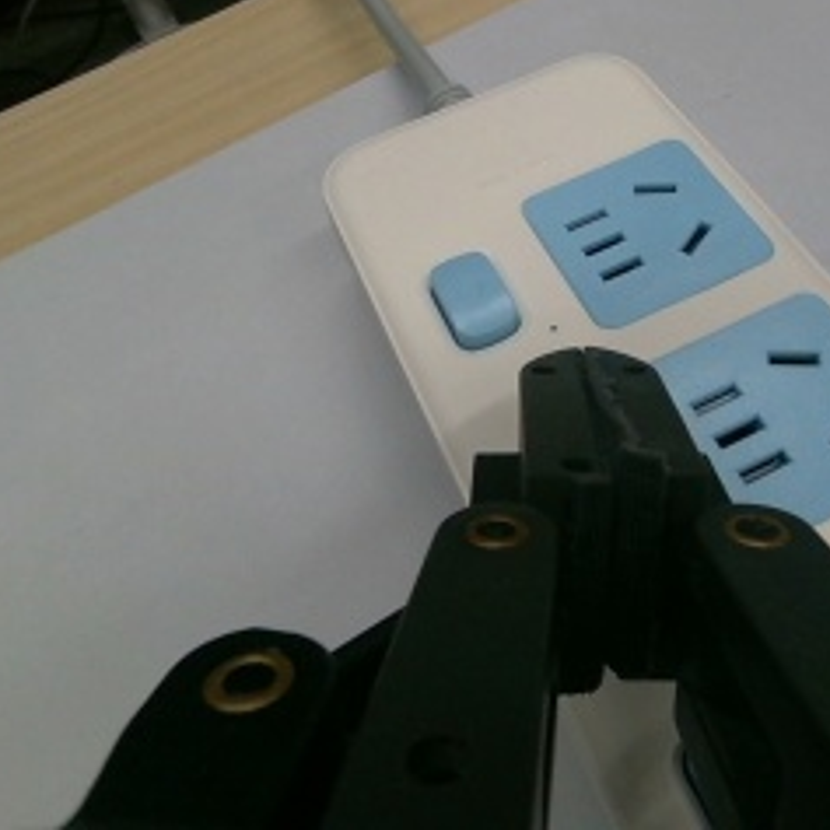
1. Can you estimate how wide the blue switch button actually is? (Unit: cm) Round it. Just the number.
1
